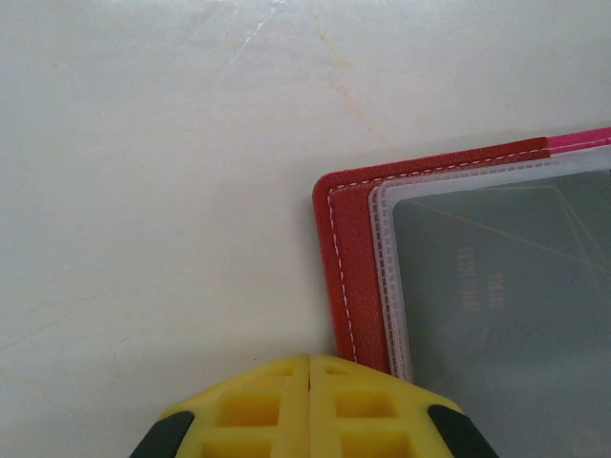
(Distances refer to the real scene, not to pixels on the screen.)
how far away is the spot at (453,198) from the spot at (385,24)

4.2cm

Can you tell how far the spot at (453,198) is from the camera?

8.1cm

I'd like to know the distance between the spot at (326,185) and the spot at (24,212).

6.6cm

How far does the spot at (492,290) sit from the spot at (78,402)?

9.6cm

What is the depth value of the spot at (88,434)?

8.5cm

